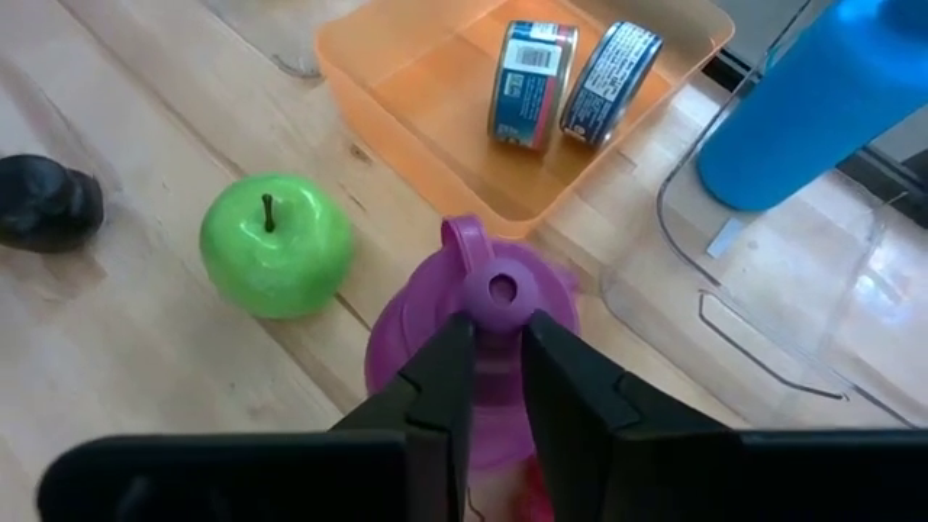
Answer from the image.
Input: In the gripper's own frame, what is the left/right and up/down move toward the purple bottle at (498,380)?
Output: Left 0.2 centimetres, down 1.2 centimetres
